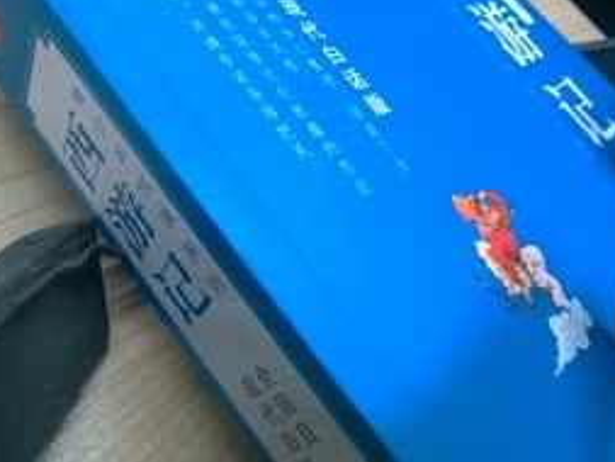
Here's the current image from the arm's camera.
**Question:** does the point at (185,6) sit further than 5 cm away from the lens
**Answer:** Yes.

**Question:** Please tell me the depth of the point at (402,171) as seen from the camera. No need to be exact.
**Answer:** 9 cm.

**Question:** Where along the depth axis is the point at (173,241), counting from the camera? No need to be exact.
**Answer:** 7 cm.

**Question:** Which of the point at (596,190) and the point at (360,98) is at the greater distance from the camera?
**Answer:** The point at (596,190).

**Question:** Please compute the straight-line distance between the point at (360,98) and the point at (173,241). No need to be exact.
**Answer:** 5 cm.

